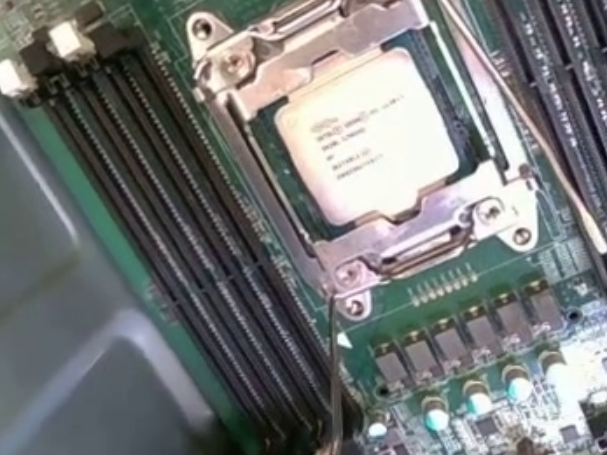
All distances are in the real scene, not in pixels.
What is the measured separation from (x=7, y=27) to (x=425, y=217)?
0.13 metres

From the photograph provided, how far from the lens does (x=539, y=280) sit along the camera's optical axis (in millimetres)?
208

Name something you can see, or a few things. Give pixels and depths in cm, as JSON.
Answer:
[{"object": "cpu", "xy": [368, 147], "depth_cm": 19.5}]

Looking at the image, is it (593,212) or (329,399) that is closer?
(593,212)

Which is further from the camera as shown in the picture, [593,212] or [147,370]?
[147,370]

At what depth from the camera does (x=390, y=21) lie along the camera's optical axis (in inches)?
7.25

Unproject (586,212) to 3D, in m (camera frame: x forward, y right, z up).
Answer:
(0.197, 0.083, 0.004)

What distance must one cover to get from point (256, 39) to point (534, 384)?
13.8 cm

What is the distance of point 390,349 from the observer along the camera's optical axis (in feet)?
0.72

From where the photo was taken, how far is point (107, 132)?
0.681 ft

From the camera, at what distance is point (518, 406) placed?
22.4 cm

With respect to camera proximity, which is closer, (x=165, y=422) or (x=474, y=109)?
(x=474, y=109)

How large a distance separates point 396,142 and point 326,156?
2.0 cm

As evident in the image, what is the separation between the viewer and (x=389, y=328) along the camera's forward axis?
0.723 feet

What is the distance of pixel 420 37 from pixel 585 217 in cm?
7.1

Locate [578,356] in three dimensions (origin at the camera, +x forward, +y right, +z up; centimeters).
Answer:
(21.5, 8.9, -4.2)

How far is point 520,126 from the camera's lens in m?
0.19

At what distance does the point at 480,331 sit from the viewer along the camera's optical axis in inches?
8.24
